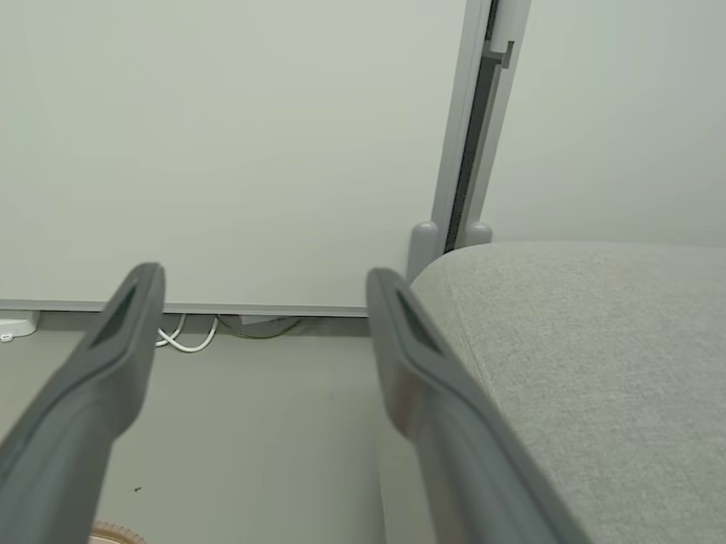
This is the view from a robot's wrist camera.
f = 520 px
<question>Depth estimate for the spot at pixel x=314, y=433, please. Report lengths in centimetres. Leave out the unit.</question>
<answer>72.8</answer>
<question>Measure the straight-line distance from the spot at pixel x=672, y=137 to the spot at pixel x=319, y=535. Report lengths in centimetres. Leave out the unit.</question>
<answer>70.0</answer>
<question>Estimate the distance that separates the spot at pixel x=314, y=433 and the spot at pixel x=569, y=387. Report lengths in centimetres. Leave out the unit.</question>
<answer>45.7</answer>
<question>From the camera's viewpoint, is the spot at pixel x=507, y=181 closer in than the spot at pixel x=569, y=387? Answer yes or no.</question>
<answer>No</answer>
